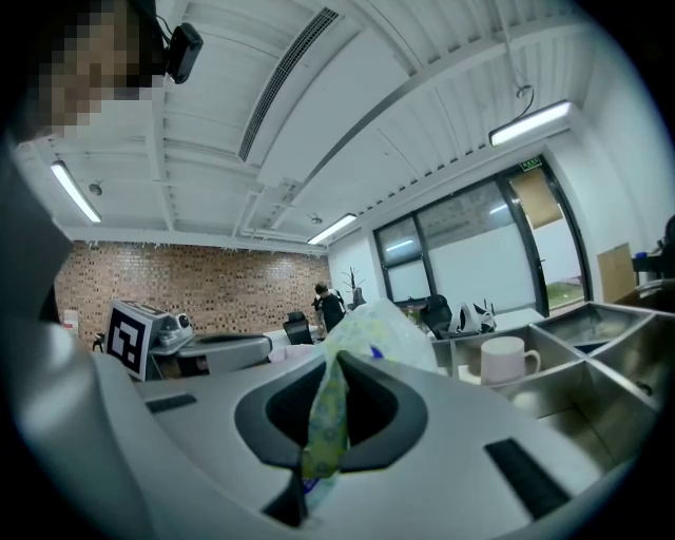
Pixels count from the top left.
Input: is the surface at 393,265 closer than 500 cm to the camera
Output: yep
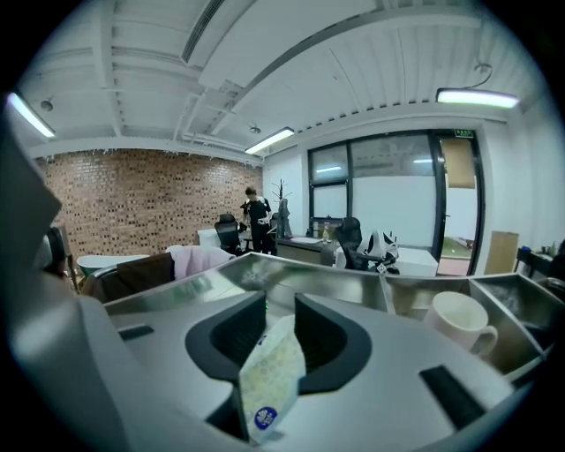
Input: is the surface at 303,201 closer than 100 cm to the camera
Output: nope
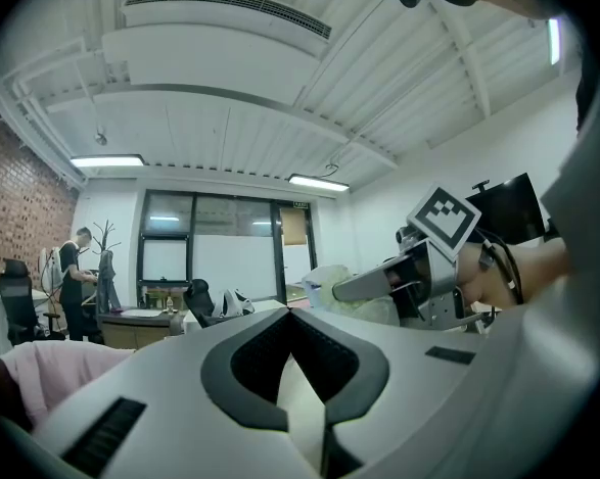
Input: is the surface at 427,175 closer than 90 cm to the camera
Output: nope
